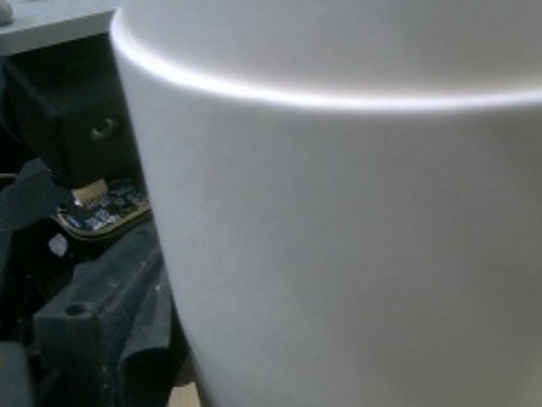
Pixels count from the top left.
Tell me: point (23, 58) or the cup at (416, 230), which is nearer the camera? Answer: cup at (416, 230)
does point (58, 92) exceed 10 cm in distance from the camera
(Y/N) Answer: Y.
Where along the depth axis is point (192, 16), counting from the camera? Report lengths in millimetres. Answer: 44
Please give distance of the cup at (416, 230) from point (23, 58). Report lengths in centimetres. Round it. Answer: 12
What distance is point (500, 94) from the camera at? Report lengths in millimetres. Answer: 38
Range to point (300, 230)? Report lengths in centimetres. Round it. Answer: 5
